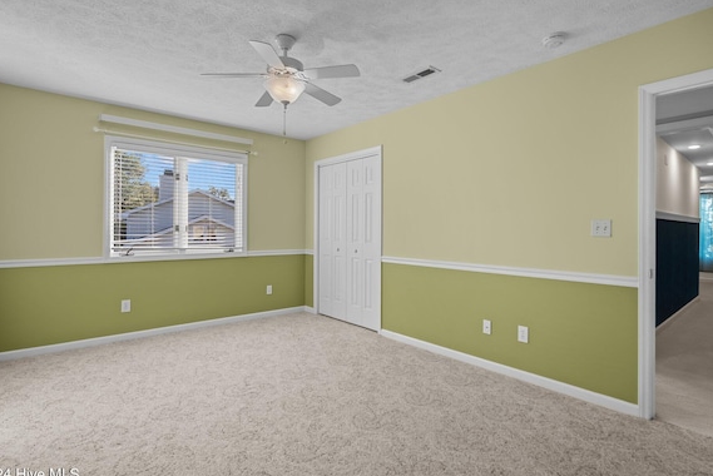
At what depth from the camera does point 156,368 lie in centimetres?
342

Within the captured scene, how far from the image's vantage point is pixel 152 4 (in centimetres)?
225

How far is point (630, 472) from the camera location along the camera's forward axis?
1.94 metres

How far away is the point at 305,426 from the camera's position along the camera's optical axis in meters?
2.43

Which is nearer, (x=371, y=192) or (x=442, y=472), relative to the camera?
(x=442, y=472)

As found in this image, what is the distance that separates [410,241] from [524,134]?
1565mm

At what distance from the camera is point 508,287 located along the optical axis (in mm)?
3257

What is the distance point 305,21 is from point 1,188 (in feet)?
10.6

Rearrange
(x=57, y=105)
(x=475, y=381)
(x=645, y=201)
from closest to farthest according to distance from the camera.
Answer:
(x=645, y=201) < (x=475, y=381) < (x=57, y=105)

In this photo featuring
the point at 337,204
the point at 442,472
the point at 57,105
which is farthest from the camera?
the point at 337,204

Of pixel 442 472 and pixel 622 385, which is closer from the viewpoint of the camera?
pixel 442 472

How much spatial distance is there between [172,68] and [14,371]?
2853 millimetres

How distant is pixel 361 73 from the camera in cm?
318

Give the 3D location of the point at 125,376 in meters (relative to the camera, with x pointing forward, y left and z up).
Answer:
(3.26, 1.88, -1.13)

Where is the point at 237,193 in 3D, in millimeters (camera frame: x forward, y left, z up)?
(5105, 1540, 579)

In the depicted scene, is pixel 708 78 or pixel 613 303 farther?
pixel 613 303

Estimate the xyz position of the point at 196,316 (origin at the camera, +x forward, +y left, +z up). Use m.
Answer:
(4.76, 1.92, -0.94)

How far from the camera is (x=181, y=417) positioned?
8.38ft

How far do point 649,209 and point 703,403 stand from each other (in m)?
1.46

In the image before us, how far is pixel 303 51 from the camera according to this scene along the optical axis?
2784 mm

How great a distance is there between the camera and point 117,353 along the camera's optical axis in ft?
12.5

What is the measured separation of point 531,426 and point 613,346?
2.73 feet

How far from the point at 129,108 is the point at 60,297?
6.73 ft
